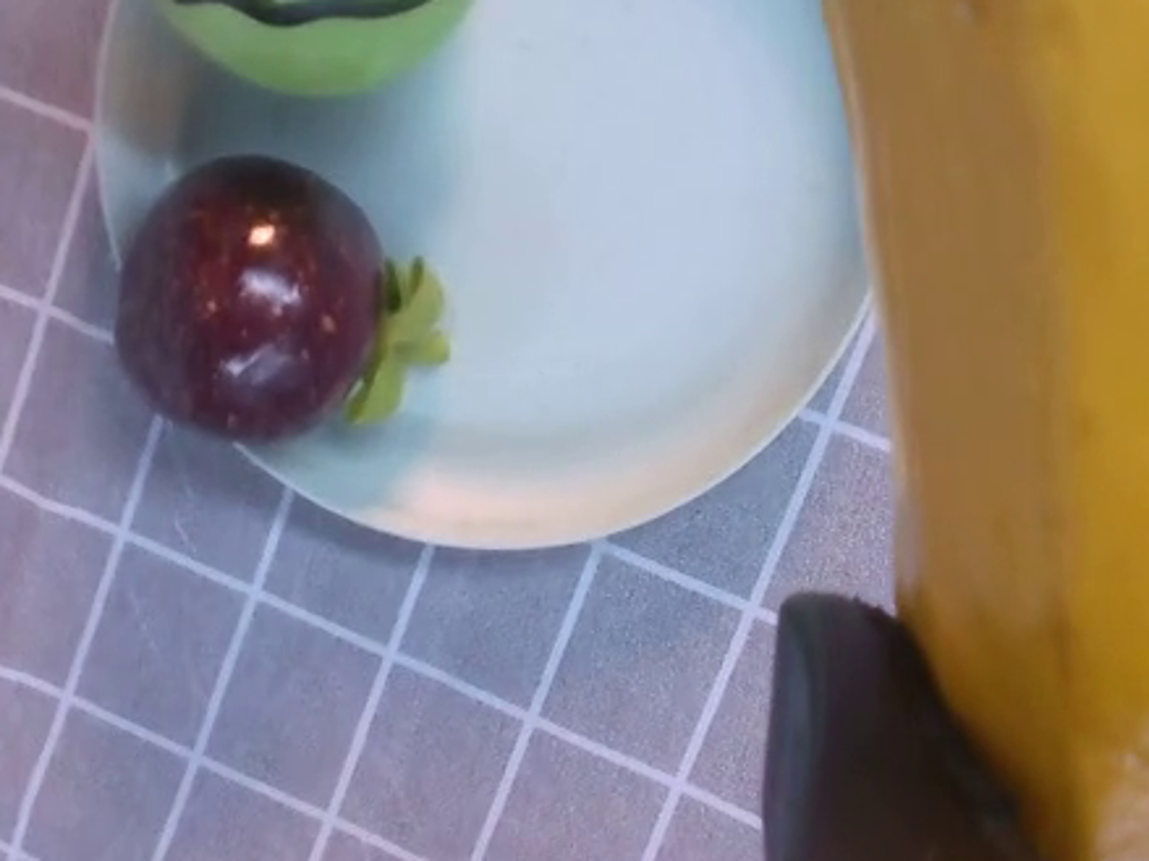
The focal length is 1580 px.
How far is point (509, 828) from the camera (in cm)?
39.5
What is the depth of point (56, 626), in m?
0.420
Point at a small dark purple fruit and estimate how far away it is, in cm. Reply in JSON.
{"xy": [244, 291], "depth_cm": 32.9}
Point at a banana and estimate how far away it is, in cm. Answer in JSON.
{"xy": [1084, 218], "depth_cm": 8.0}
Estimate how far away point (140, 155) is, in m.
0.380
